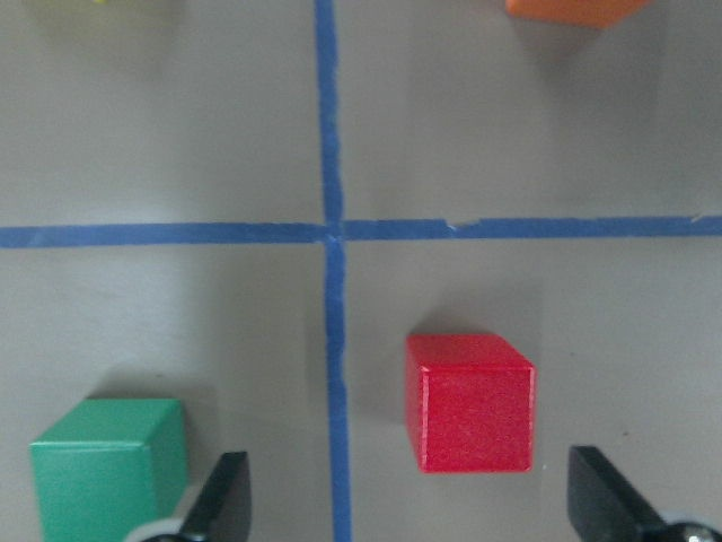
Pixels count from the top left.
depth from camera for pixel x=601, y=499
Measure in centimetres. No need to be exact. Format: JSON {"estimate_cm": 12}
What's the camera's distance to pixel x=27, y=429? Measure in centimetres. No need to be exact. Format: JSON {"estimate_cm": 26}
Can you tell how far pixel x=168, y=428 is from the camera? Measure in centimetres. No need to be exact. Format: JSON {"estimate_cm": 24}
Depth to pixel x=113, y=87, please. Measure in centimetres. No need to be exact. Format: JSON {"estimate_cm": 24}
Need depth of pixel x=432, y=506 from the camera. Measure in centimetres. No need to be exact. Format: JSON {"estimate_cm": 28}
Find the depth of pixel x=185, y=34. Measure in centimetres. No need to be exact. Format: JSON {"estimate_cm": 23}
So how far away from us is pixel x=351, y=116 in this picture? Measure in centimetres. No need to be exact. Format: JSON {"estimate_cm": 24}
